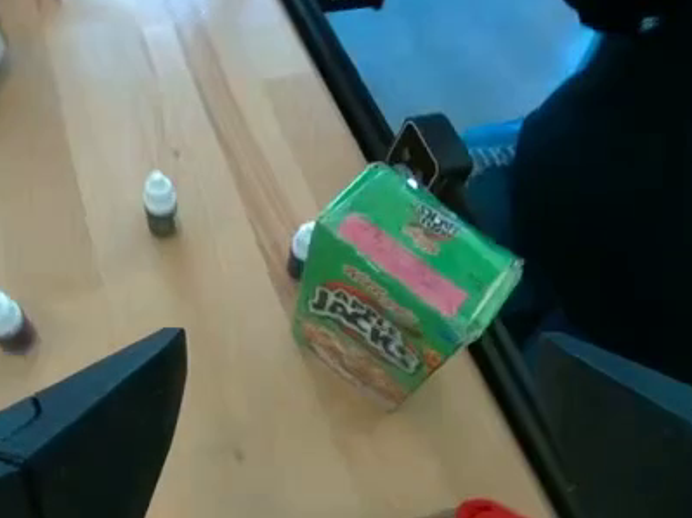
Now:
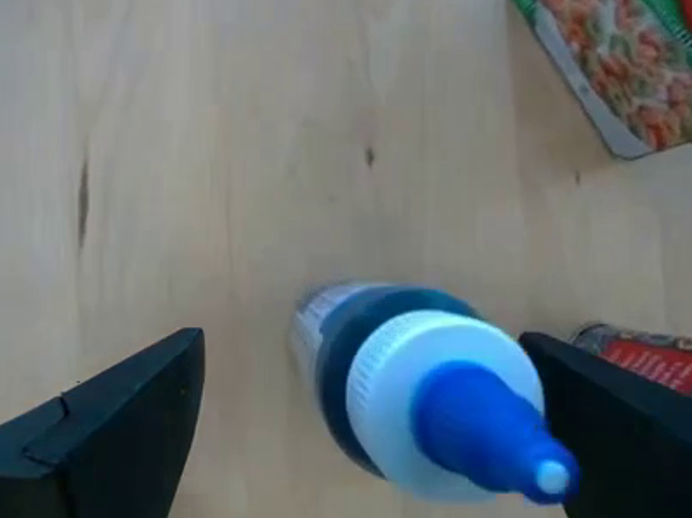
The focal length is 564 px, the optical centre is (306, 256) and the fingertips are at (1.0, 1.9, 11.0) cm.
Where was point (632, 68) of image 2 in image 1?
[363, 369]
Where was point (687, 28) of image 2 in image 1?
[369, 351]
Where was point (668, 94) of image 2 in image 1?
[382, 379]
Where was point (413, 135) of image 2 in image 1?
[262, 435]
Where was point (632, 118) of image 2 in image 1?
[379, 392]
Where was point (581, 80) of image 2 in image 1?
[349, 375]
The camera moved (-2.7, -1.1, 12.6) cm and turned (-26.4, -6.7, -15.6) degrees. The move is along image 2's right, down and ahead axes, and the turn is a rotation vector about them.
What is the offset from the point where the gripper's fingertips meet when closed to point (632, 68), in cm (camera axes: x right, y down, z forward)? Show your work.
Same point in image 1: (363, 369)
Lens distortion: small
With the camera's turn undone = (363, 369) rotated by (26.4, 6.7, 15.6) degrees = (435, 128)
Shift in x = 435 - 632 = -197 px
Pixels from centre = 435 - 306 = 129 px
Depth = (focal length * move right - pixels from centre * move ahead) / shift = (564 * (-2.7) - 129 * 12.6) / (-197) = (-1522.8 - 1625.4) / (-197) = -3148.2 / (-197) = 16.0 cm
Right of the camera ≈ 9.4 cm
Down from the camera ≈ -5.4 cm
Offset = (right, down, depth) - fingertips = (9.4, -5.4, 16.0) - (1.0, 1.9, 11.0) = (8.4, -7.3, 5.0) cm
If I closed now, would that point be between the fingertips? no
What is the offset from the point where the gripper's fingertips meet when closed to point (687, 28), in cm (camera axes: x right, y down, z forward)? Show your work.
Same point in image 1: (369, 351)
Lens distortion: small
With the camera's turn undone = (369, 351) rotated by (26.4, 6.7, 15.6) degrees = (447, 112)
Shift in x = 447 - 687 = -240 px
Pixels from centre = 447 - 306 = 141 px
Depth = (focal length * move right - pixels from centre * move ahead) / shift = (564 * (-2.7) - 141 * 12.6) / (-240) = (-1522.8 - 1776.6) / (-240) = -3299.4 / (-240) = 13.7 cm
Right of the camera ≈ 9.4 cm
Down from the camera ≈ -5.7 cm
Offset = (right, down, depth) - fingertips = (9.4, -5.7, 13.7) - (1.0, 1.9, 11.0) = (8.4, -7.6, 2.7) cm
If I closed now, would that point be between the fingertips? no
